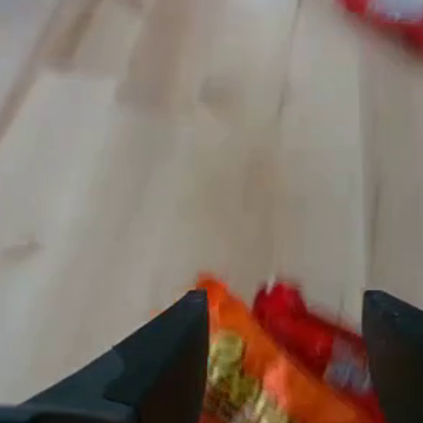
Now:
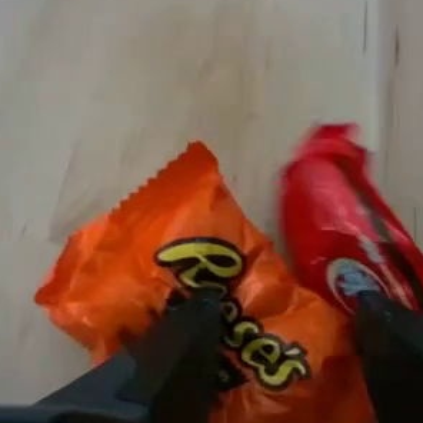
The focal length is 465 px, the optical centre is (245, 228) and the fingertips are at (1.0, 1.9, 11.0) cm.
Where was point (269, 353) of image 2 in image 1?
out of view
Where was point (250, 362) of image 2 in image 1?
out of view
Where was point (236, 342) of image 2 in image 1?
[255, 417]
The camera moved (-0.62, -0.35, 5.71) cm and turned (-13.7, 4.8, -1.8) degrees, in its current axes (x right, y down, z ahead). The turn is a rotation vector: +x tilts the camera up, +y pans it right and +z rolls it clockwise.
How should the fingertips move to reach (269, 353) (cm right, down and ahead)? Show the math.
Match in image 1: out of view, so can't triangulate
Estimated depth ≈ 9.7 cm
Right of the camera = (x - centre x) * depth / focal length = (269 - 245) * 9.7 / 465 = 0.5 cm
Down from the camera = (y - centre y) * depth / focal length = (353 - 228) * 9.7 / 465 = 2.6 cm
Offset = (right, down, depth) - fingertips = (0.5, 2.6, 9.7) - (1.0, 1.9, 11.0) = (-0.5, 0.7, -1.3) cm
Would closing now pinch that exact spot? yes
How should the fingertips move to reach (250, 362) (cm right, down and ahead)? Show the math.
Match in image 1: out of view, so can't triangulate
Estimated depth ≈ 9.6 cm
Right of the camera = (x - centre x) * depth / focal length = (250 - 245) * 9.6 / 465 = 0.1 cm
Down from the camera = (y - centre y) * depth / focal length = (362 - 228) * 9.6 / 465 = 2.8 cm
Offset = (right, down, depth) - fingertips = (0.1, 2.8, 9.6) - (1.0, 1.9, 11.0) = (-0.9, 0.9, -1.4) cm
Would closing now pinch that exact spot? yes
